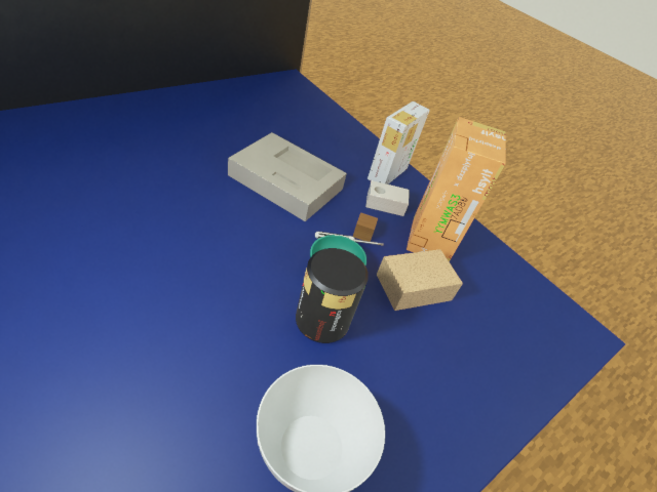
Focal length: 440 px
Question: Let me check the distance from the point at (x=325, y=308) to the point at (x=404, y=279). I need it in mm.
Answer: 155

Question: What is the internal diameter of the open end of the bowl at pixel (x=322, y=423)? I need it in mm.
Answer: 126

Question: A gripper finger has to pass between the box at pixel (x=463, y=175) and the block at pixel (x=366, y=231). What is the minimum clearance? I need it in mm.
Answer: 60

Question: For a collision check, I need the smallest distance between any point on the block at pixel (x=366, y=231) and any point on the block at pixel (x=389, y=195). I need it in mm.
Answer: 55

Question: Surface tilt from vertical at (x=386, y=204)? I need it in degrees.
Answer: 1

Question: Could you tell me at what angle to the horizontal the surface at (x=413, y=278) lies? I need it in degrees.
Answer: 0

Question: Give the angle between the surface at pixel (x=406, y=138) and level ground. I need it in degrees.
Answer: 89

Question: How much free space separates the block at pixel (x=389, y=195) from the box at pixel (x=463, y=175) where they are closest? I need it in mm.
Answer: 18

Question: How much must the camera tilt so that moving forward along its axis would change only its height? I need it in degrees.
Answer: 45

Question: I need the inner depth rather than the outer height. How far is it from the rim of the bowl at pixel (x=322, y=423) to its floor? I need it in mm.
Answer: 62

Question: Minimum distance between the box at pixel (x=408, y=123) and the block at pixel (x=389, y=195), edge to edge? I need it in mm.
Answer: 25

